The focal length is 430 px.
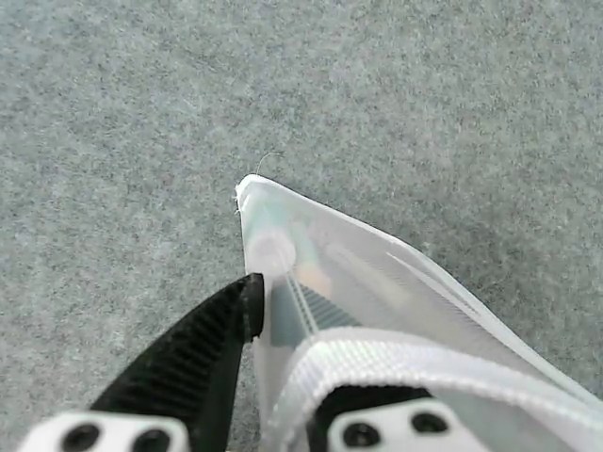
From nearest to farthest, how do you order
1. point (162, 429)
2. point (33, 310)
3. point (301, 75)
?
point (162, 429) < point (33, 310) < point (301, 75)

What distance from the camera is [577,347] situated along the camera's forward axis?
31.4 centimetres

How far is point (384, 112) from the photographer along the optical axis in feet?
0.969

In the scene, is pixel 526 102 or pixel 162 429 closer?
pixel 162 429

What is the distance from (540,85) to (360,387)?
314 mm

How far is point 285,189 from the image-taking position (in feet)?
0.921

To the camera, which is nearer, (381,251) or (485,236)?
(381,251)

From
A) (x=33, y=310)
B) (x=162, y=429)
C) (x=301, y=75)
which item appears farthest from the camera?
(x=301, y=75)

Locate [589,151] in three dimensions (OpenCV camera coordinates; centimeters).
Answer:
(22.3, -5.3, 32.2)

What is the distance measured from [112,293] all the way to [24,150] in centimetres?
10.0

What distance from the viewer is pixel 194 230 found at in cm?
27.1

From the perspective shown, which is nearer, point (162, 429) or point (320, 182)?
point (162, 429)

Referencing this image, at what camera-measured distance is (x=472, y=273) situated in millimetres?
302

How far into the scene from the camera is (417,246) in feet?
0.971

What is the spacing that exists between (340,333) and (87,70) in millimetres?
243

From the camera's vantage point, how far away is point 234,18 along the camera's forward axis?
28.0 centimetres

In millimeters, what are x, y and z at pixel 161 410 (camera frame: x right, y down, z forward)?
(-24, 36, 81)

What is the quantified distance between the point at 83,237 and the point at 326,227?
0.147 m

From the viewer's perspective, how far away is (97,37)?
265 mm

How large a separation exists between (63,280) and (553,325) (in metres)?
0.333

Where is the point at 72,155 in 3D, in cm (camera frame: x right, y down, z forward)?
(-13.2, -4.0, 26.0)

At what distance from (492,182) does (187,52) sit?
0.743 ft

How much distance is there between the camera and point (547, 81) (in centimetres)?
31.8
